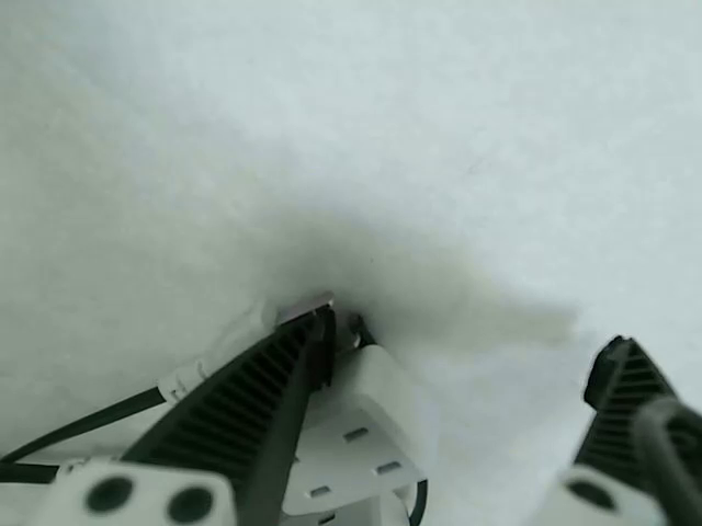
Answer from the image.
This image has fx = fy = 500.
> How far back from the lens is pixel (18, 438), in millimeters?
The distance between the lens and pixel (18, 438) is 190 mm.
> What distance separates pixel (250, 448) from the camera, in millimeters?
Along the camera's viewing axis, pixel (250, 448) is 90 mm out.
> I want to know how far pixel (535, 77) is from the camera. [millimeters]
In camera coordinates, pixel (535, 77) has a depth of 112 mm.
> How far off is pixel (510, 238) from whoever took this picture, in millimeters?
Pixel (510, 238) lies at roughly 136 mm from the camera.
> Please tell me the depth of pixel (403, 59) as seen from the camera. [millimeters]
Pixel (403, 59) lies at roughly 110 mm from the camera.
